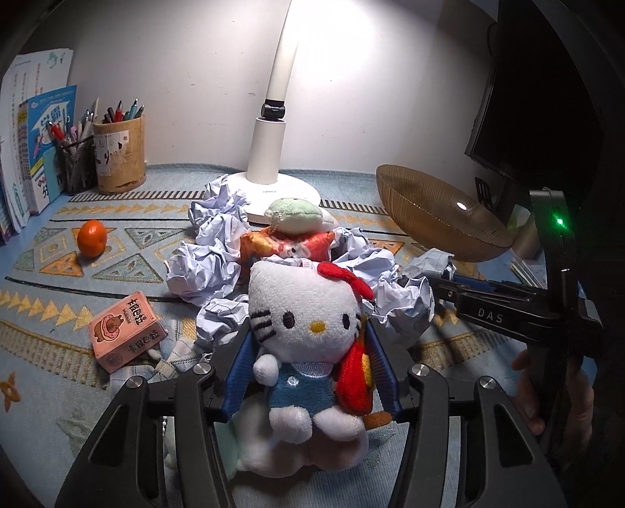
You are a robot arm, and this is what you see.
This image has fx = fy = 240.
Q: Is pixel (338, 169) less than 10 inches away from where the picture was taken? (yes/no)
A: No
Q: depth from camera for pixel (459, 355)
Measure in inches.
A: 7.6
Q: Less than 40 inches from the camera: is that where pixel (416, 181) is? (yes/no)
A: Yes
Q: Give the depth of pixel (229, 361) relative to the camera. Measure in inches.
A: 3.2
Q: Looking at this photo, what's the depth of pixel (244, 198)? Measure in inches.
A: 10.2
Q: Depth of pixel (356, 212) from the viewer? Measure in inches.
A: 15.1
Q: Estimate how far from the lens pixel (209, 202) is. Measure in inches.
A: 9.5
